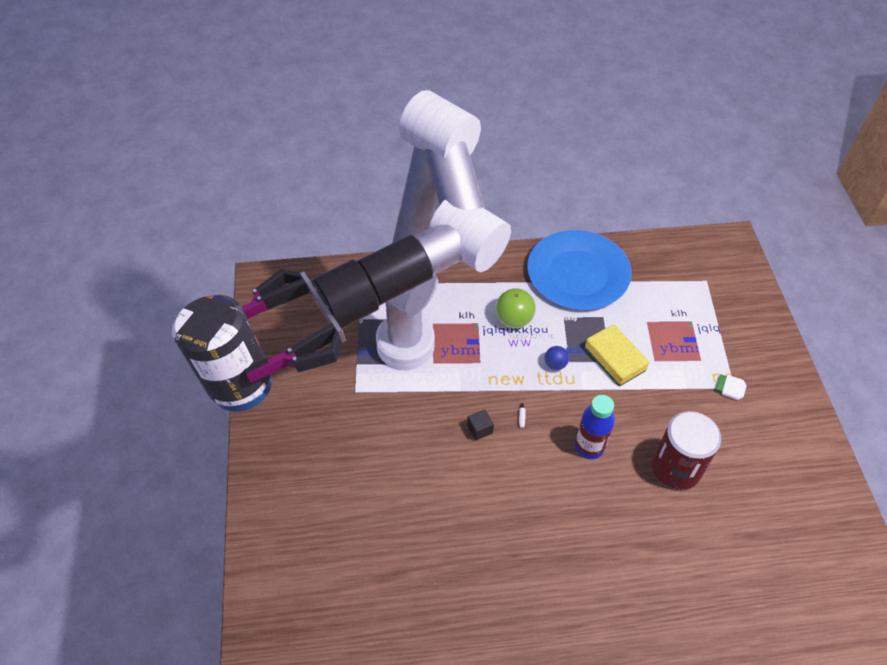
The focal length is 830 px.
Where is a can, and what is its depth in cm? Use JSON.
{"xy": [686, 450], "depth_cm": 114.5}
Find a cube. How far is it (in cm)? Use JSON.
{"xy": [480, 424], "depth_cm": 125.7}
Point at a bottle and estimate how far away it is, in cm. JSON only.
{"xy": [595, 428], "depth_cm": 118.6}
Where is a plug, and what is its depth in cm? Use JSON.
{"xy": [730, 387], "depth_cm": 132.0}
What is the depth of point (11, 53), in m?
2.798
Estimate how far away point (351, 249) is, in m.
2.305
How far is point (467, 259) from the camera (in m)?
1.044
